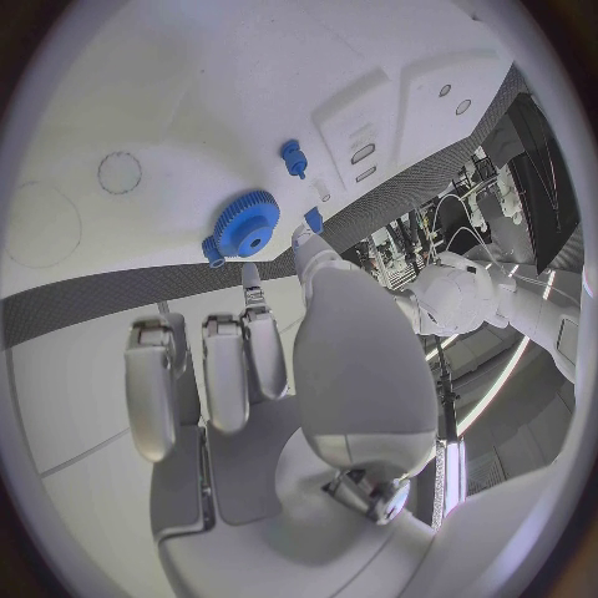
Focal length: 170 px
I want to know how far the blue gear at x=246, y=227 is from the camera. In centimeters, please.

13.2

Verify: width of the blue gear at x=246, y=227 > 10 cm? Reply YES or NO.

NO

